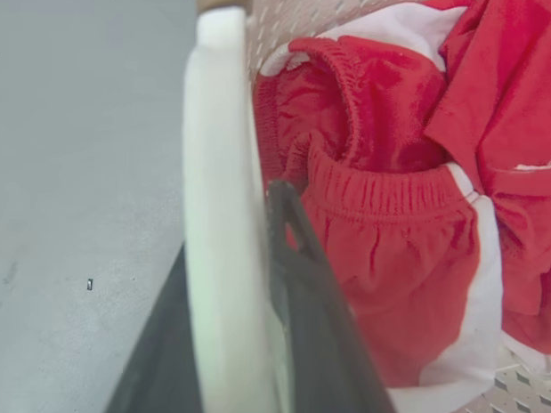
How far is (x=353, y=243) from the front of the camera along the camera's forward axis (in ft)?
0.572

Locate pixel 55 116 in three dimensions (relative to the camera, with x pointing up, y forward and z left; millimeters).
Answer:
(84, 395, 205)

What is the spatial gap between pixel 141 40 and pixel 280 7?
28.0 cm

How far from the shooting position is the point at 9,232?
394 mm

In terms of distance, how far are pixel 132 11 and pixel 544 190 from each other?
0.371 m

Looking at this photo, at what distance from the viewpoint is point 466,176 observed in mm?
181

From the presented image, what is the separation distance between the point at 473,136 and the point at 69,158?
34.5 cm

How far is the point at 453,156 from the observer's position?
0.598 ft

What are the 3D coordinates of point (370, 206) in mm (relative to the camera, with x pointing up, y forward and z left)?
(0, 172, -37)

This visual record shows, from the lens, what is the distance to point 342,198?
17.2 cm

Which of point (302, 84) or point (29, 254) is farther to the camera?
point (29, 254)

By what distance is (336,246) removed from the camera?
6.85 inches

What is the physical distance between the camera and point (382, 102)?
18.7cm

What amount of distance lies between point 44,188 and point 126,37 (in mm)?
160

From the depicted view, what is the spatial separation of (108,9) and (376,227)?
0.357m

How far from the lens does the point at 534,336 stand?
225 millimetres

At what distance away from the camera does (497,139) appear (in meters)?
0.189

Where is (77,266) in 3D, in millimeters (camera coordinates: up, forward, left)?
(-54, 398, 180)

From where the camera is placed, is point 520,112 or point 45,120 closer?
point 520,112

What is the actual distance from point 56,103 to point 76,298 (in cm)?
18.1

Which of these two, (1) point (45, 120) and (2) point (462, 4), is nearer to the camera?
(2) point (462, 4)
